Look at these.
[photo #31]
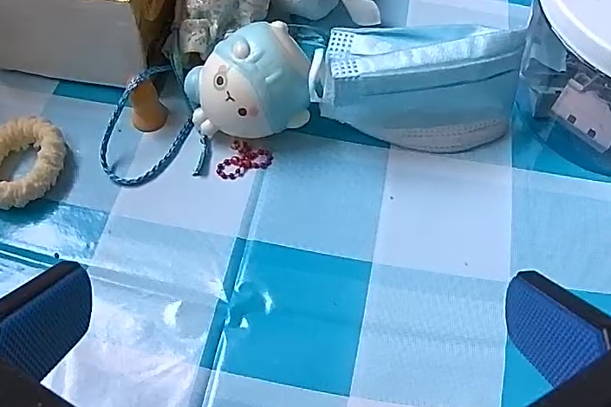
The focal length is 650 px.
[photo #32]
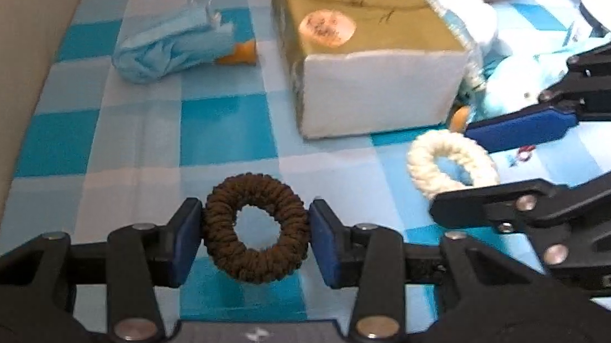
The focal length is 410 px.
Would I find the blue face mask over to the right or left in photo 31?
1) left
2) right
2
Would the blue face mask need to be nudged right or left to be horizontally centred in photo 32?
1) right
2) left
1
